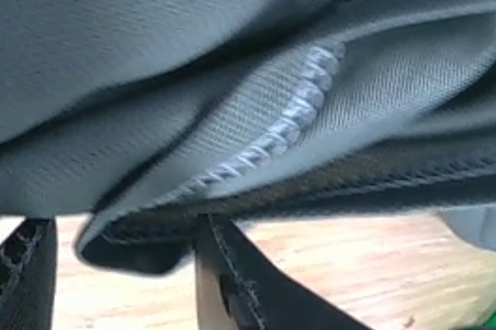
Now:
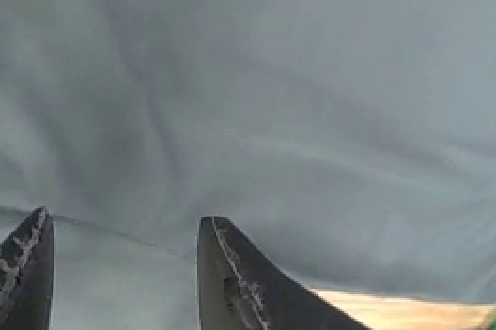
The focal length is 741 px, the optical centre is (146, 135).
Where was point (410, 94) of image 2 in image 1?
hidden
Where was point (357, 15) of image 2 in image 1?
out of view
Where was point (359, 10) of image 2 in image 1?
out of view
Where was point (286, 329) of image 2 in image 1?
on the gripper
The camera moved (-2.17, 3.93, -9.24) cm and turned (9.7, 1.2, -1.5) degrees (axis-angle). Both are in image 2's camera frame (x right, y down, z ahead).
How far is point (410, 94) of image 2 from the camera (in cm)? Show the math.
Same point in image 1: hidden, so can't triangulate
Depth by eye ≈ 33.7 cm
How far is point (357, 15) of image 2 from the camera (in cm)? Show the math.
Same point in image 1: out of view, so can't triangulate
Depth by eye ≈ 28.5 cm
